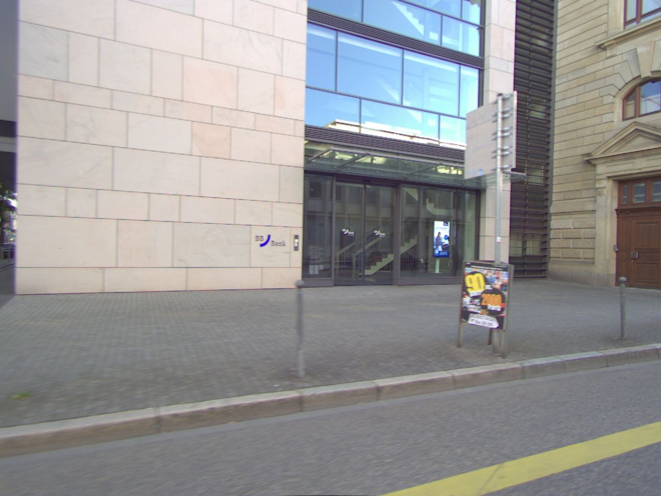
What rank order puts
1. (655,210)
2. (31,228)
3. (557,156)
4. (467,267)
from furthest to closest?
(557,156), (655,210), (31,228), (467,267)

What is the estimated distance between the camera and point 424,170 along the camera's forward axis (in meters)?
13.7

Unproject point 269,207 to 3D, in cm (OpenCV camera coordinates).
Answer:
(-171, -109, 1143)

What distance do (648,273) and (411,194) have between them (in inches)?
972

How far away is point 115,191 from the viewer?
9748 mm

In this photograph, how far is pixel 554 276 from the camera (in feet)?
52.4

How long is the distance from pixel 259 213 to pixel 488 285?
7072mm

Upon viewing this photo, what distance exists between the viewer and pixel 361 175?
13.2 m

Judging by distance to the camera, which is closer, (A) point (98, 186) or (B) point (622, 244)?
(A) point (98, 186)

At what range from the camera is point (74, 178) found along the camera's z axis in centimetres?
937

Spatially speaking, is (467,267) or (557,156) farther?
(557,156)

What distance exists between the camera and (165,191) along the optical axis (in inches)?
403

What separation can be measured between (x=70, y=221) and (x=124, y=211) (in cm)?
115

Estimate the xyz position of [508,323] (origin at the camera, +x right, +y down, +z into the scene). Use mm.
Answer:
(3111, 1258, 7104)

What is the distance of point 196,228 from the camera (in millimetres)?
10567

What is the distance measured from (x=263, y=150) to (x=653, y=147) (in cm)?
1334

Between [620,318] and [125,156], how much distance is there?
37.2ft

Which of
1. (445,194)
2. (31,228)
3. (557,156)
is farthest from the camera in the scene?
(445,194)

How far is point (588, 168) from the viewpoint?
16.2 meters

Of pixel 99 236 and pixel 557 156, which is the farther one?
pixel 557 156

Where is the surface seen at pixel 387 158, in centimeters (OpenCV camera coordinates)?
(190, -288, 1367)

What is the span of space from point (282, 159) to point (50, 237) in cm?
591

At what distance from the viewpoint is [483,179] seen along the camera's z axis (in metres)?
14.9
